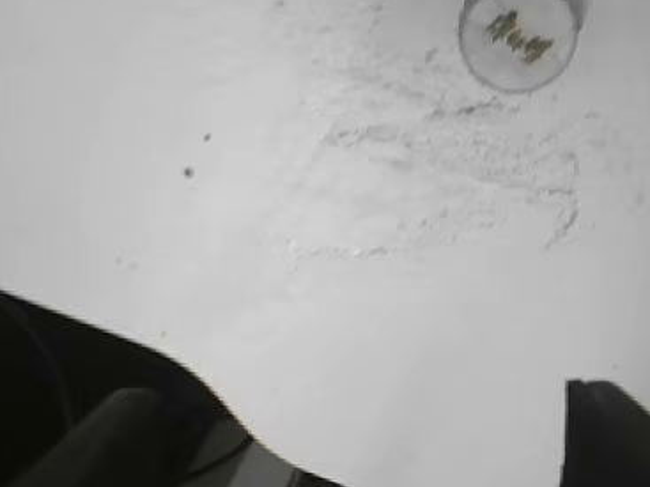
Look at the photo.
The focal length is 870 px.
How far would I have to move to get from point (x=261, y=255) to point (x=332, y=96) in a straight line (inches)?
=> 2
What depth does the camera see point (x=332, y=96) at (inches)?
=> 9
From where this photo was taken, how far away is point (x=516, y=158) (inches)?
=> 9
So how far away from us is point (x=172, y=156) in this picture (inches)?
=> 10
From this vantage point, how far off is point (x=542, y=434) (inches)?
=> 11
